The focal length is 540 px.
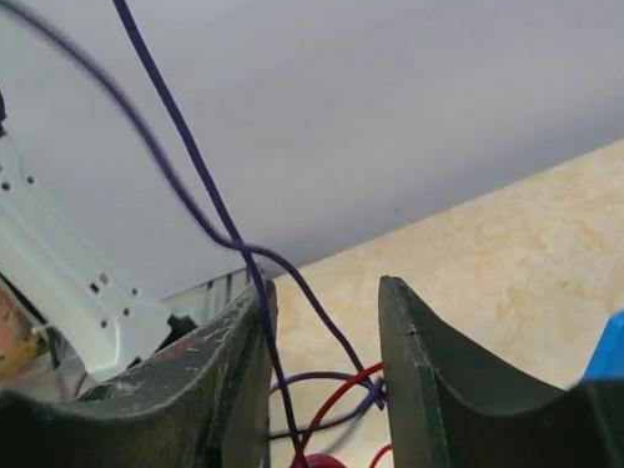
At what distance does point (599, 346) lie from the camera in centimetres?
33.5

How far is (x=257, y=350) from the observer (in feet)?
0.347

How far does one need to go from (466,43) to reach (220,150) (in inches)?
13.35

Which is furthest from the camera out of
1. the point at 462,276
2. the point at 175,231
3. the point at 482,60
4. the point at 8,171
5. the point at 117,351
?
the point at 175,231

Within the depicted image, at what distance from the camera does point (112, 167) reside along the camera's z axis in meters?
0.701

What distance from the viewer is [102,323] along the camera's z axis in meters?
0.413

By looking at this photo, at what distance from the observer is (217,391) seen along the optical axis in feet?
0.255

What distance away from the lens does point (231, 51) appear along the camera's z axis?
640mm

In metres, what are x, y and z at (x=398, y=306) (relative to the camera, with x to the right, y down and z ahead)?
(0.019, 0.016, 0.117)

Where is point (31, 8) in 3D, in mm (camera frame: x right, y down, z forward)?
(-310, -250, 602)

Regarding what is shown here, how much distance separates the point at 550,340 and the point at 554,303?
46mm

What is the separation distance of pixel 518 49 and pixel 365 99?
0.206 metres

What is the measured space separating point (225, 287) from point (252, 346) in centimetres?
67.6

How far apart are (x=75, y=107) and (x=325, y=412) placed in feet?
1.514

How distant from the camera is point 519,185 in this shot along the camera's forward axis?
690mm

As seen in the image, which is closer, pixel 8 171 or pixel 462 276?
pixel 8 171

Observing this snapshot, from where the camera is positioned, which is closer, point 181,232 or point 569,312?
point 569,312

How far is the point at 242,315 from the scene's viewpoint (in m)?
0.113

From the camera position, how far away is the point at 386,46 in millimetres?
649

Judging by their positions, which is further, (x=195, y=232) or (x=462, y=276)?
(x=195, y=232)

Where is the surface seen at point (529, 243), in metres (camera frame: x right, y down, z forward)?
(0.243, 0.011, 0.588)

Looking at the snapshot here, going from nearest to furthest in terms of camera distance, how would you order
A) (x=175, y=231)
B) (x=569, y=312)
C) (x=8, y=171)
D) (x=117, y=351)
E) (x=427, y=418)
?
(x=427, y=418) → (x=8, y=171) → (x=117, y=351) → (x=569, y=312) → (x=175, y=231)

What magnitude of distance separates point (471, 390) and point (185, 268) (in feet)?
2.422
